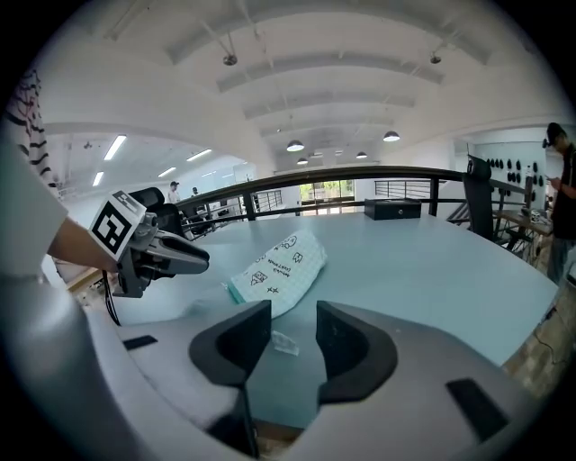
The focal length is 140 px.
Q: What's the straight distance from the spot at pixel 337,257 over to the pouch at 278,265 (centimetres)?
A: 15.6 cm.
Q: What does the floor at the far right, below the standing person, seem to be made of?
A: Wood or wood-look planks
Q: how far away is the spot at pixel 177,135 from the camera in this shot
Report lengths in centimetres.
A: 186.7 cm.
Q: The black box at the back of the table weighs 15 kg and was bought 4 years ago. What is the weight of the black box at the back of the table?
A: The black box weighs 15 kg.
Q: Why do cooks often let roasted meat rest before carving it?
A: Resting helps the meat hold on to more of its juices when it is cut.
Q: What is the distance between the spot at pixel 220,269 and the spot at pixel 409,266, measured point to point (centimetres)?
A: 44.7 cm.
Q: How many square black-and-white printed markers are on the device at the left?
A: One
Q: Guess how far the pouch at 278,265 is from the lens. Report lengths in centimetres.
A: 23.6 cm.
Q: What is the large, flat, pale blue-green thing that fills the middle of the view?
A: A table top
